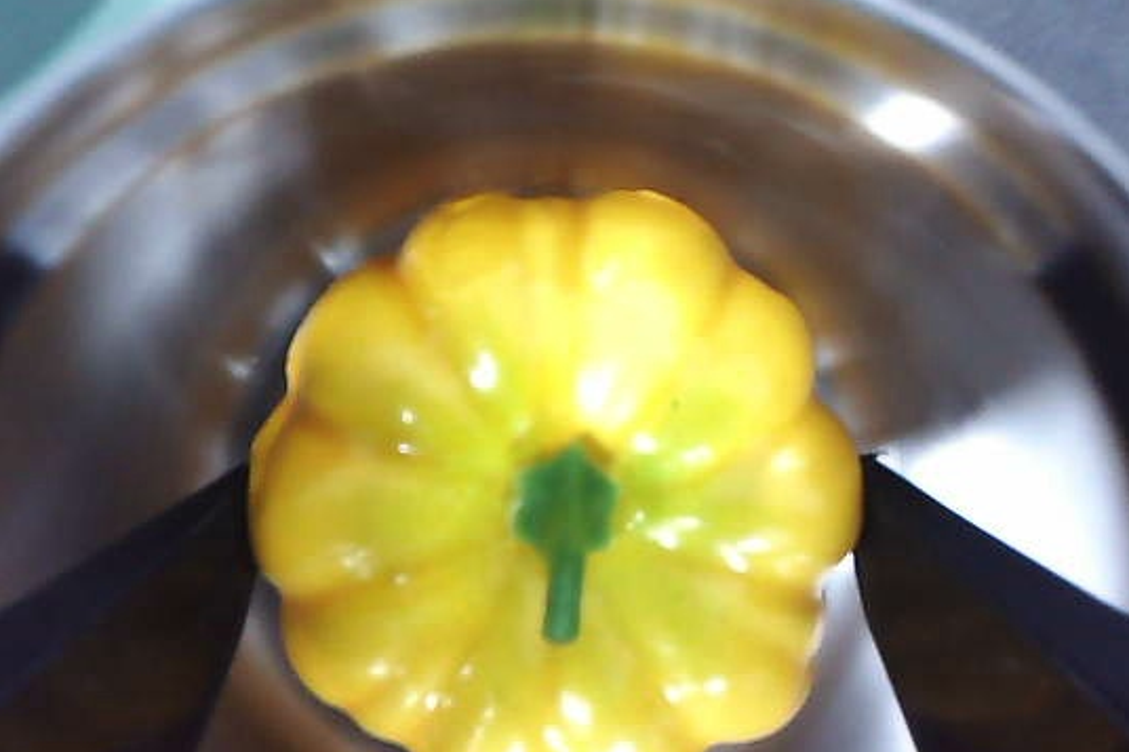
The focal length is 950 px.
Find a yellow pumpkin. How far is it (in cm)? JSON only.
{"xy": [557, 462], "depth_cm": 9.8}
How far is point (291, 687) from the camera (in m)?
0.157
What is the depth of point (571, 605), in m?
0.094
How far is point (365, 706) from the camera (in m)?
0.096
